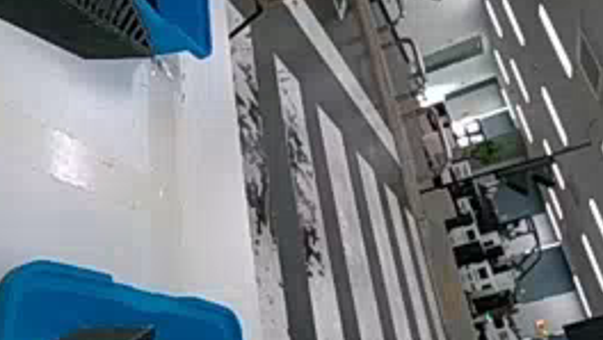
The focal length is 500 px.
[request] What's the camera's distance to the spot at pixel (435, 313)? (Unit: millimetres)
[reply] 6070
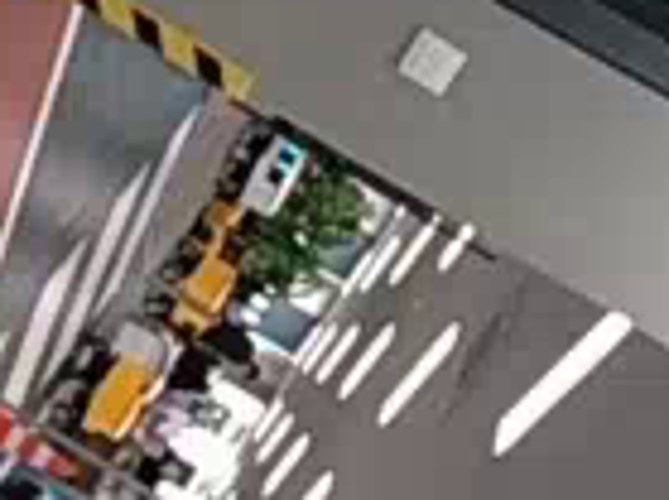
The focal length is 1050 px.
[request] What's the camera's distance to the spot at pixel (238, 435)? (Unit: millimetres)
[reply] 11239
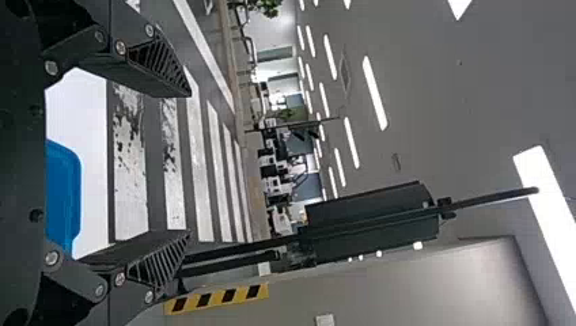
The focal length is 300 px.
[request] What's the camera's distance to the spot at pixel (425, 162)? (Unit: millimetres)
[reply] 3478
